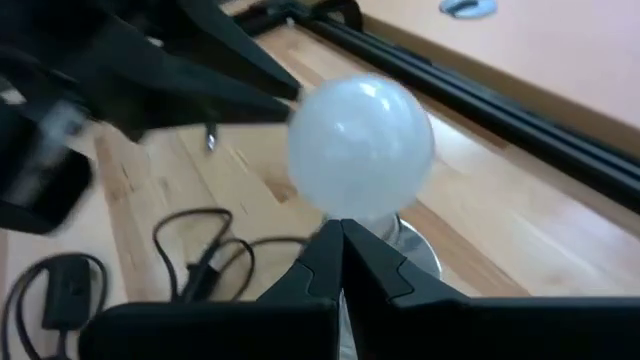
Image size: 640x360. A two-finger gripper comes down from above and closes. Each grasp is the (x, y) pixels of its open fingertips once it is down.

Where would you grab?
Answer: [[36, 303], [104, 260]]

